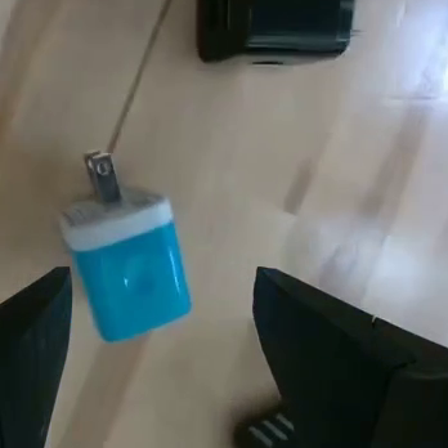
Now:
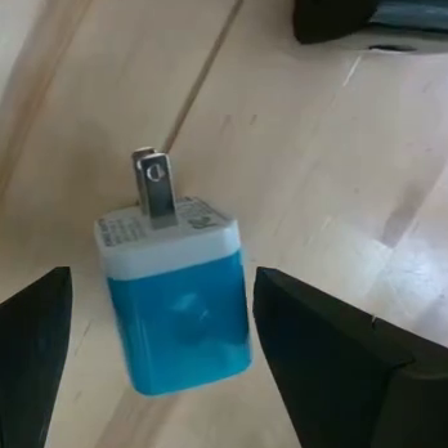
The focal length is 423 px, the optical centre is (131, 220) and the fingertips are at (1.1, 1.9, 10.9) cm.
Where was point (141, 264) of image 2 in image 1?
[97, 238]
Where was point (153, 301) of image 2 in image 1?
[109, 265]
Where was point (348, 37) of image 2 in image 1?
[235, 57]
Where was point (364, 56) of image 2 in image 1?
[252, 69]
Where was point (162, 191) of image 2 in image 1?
[110, 182]
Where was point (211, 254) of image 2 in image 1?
[151, 225]
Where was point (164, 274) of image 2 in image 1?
[115, 244]
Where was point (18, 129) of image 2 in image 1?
out of view
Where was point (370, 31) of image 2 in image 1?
[248, 52]
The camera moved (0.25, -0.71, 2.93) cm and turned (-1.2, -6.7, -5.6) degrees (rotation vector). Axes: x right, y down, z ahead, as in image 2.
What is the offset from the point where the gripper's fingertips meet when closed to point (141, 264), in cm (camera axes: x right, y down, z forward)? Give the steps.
Same point in image 1: (97, 238)
Lens distortion: small
With the camera's turn undone = (97, 238) rotated by (1.2, 6.7, 5.6) degrees = (145, 228)
Parallax in y = 228 − 264 = -36 px
Pixels from centre = 228 − 220 = 8 px
Depth = (focal length × move down − pixels from centre × move ahead) / parallax = (423 × (-0.71) − 8 × 2.93) / (-36) = (-300.33 − 23.44) / (-36) = -323.77 / (-36) = 9.0 cm
Right of the camera = (x − centre x) × depth / focal length = (141 − 131) × 9.0 / 423 = 0.2 cm
Down from the camera = (y − centre y) × depth / focal length = (264 − 220) × 9.0 / 423 = 0.9 cm
From the fingertips = (right, down, depth) − fingertips = (0.2, 0.9, 9.0) − (1.1, 1.9, 10.9) = (-0.9, -1.0, -1.9) cm
If I closed now, would that point be between the fingertips? maybe
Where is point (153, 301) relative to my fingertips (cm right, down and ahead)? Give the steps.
Same point in image 1: (109, 265)
Lens distortion: small
With the camera's turn undone = (109, 265) rotated by (1.2, 6.7, 5.6) degrees = (155, 256)
Parallax in y = 256 − 301 = -45 px
Pixels from centre = 256 − 220 = 36 px
Depth = (focal length × move down − pixels from centre × move ahead) / parallax = (423 × (-0.71) − 36 × 2.93) / (-45) = (-300.33 − 105.48) / (-45) = -405.81 / (-45) = 9.0 cm
Right of the camera = (x − centre x) × depth / focal length = (153 − 131) × 9.0 / 423 = 0.5 cm
Down from the camera = (y − centre y) × depth / focal length = (301 − 220) × 9.0 / 423 = 1.7 cm
From the fingertips = (right, down, depth) − fingertips = (0.5, 1.7, 9.0) − (1.1, 1.9, 10.9) = (-0.6, -0.2, -1.9) cm
If I closed now, would that point be between the fingertips? yes
